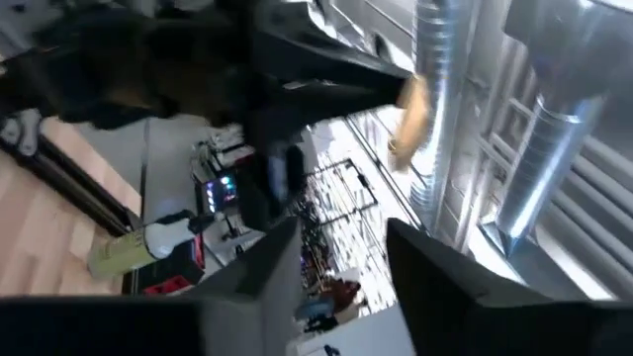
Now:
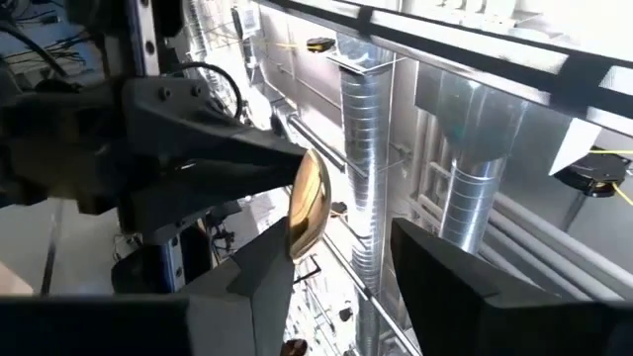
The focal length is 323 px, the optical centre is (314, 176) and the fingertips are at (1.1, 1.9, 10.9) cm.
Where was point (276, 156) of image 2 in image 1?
[387, 80]
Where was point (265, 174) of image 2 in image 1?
[369, 96]
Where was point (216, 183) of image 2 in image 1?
[323, 103]
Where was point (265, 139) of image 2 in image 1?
[375, 63]
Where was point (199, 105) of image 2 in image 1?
[304, 27]
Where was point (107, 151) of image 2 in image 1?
[235, 71]
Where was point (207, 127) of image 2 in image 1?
[317, 49]
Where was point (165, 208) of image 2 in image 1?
[276, 124]
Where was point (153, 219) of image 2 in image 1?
[265, 134]
